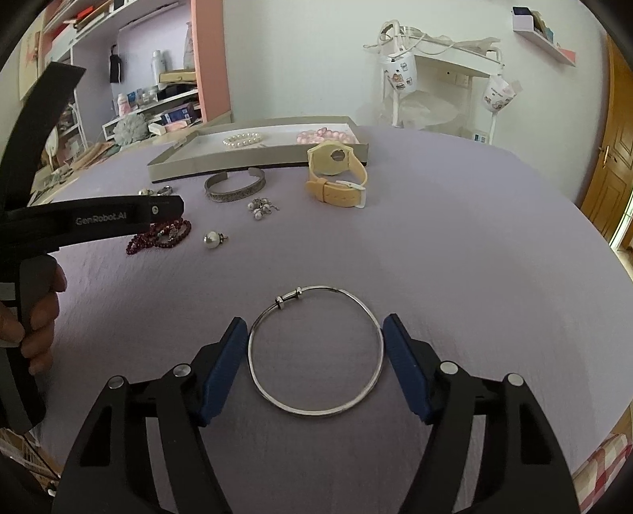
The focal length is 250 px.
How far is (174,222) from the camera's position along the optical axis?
0.650 ft

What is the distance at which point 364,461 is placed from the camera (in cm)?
7.6

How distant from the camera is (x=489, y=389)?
0.207 ft

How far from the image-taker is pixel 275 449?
3.18 inches

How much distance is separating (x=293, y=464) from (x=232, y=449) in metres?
0.027

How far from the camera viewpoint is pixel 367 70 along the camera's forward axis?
72.3 centimetres

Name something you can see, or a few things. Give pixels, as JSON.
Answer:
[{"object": "thin silver bangle", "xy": [316, 354]}]

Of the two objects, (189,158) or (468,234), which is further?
(189,158)

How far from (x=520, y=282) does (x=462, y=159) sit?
277 mm

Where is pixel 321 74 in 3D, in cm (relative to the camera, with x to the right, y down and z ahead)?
(1.8, -69.0, 74.3)

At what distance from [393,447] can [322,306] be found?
85 millimetres

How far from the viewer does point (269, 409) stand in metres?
0.095

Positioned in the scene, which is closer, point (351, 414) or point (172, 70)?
point (351, 414)

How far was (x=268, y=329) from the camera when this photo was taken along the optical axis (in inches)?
5.00

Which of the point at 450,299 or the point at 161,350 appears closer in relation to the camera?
the point at 161,350

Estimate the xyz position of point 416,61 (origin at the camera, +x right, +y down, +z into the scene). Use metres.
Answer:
(0.380, -0.742, 0.656)

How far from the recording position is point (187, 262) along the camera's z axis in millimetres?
165

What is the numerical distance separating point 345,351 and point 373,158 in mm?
266
